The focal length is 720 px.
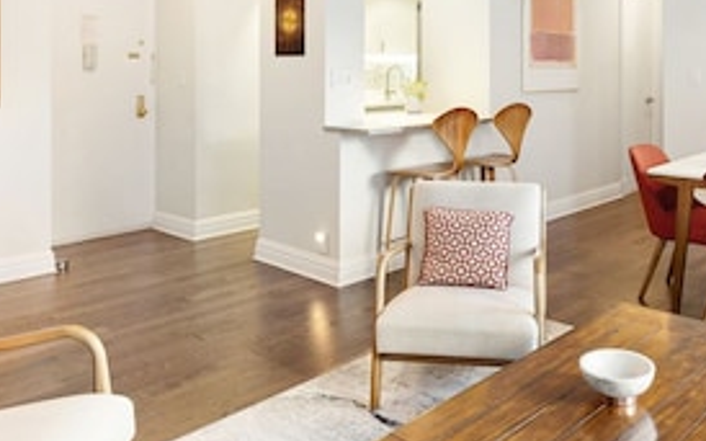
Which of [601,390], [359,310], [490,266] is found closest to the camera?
[601,390]

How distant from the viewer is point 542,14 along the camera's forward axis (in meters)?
5.80

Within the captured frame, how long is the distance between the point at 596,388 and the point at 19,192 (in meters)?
4.22

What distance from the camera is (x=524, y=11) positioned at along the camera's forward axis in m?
5.64

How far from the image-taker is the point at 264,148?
5.08 meters

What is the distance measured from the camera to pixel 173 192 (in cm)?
615

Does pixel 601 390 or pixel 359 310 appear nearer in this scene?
pixel 601 390

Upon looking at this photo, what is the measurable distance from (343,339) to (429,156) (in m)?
1.76

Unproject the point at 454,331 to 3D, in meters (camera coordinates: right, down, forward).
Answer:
(0.39, 0.39, 2.70)

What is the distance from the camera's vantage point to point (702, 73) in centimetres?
517

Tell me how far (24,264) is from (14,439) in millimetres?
3342

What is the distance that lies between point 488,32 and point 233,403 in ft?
11.6

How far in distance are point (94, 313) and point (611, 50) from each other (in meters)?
5.05

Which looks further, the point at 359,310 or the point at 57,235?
the point at 57,235

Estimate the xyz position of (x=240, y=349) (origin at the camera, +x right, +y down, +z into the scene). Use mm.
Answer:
(-497, 579, 3626)

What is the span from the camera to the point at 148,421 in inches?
117

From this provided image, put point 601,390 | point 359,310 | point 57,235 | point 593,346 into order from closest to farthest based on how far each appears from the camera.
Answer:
point 601,390 < point 593,346 < point 359,310 < point 57,235

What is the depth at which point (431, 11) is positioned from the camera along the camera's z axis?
587cm

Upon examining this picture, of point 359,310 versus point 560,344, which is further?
point 359,310

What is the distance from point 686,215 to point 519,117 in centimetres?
173

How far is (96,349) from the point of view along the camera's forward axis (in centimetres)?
227

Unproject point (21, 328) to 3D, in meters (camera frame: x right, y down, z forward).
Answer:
(-1.66, 0.51, 4.09)

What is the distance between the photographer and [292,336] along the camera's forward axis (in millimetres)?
3762
